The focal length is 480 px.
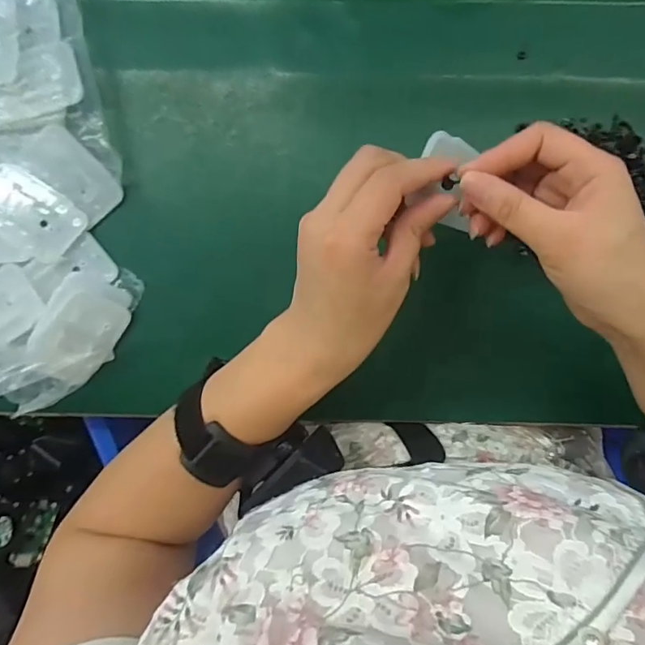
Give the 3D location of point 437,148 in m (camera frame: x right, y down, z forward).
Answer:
(0.061, -0.092, 0.239)

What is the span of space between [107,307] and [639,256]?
0.34 meters

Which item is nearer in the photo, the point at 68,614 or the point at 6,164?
the point at 68,614

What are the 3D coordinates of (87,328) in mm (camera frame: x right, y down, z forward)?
(-157, 1, 361)

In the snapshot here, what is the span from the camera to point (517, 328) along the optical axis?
0.43 m

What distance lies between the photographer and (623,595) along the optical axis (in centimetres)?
17.3

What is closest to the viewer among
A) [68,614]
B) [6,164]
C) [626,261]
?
[626,261]

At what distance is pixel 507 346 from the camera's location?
1.442 ft

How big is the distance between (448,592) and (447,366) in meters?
0.28

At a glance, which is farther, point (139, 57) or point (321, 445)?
point (139, 57)

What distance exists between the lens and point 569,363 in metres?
0.41

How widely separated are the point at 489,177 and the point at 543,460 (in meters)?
0.21

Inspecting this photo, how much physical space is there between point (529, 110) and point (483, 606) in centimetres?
30.3

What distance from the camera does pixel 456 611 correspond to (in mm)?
196

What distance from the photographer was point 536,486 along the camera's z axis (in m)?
0.23

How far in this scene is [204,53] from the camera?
34.1 cm

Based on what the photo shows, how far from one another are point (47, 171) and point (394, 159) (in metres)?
0.26

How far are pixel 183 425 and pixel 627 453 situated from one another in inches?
9.84

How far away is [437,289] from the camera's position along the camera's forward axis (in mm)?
448

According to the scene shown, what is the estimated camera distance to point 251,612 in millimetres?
214

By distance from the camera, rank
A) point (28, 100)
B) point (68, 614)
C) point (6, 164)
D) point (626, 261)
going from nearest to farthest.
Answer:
point (626, 261) < point (68, 614) < point (28, 100) < point (6, 164)

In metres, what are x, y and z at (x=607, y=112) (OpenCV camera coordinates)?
(0.198, -0.146, 0.299)

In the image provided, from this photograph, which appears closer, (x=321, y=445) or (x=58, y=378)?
(x=321, y=445)
